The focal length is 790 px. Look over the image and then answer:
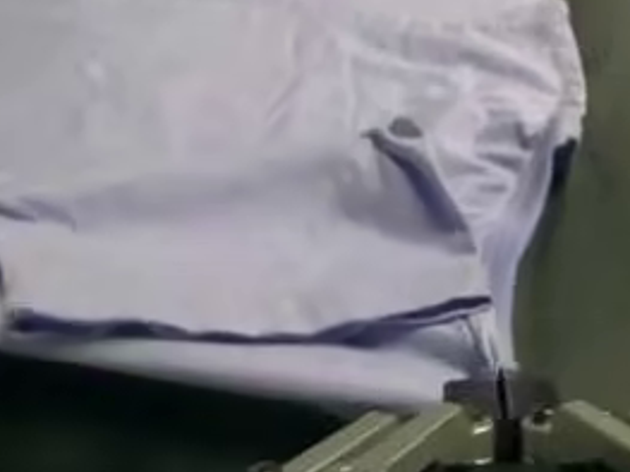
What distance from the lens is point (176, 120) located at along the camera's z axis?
35.2cm

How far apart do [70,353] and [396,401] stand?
11.4 centimetres

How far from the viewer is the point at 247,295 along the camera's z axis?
0.276 meters

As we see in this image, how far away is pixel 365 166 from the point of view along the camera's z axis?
0.295 m

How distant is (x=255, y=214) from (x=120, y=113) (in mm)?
100

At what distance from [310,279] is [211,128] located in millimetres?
100

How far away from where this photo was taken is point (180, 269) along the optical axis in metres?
0.289

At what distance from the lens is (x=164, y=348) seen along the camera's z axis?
274mm

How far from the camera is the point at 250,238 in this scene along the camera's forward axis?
293mm

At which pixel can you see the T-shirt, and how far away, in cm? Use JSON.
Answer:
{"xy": [171, 109], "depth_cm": 35.9}

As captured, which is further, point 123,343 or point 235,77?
point 235,77

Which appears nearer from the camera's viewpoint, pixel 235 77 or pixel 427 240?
pixel 427 240

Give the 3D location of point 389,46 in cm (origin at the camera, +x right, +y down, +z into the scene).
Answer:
(3.5, -8.8, 36.3)

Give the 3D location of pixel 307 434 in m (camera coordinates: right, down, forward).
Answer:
(-0.001, 0.066, 0.269)

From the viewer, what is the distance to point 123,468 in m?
0.269

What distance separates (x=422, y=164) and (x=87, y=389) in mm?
139

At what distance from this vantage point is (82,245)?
30.2cm

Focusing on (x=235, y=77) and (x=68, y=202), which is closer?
(x=68, y=202)
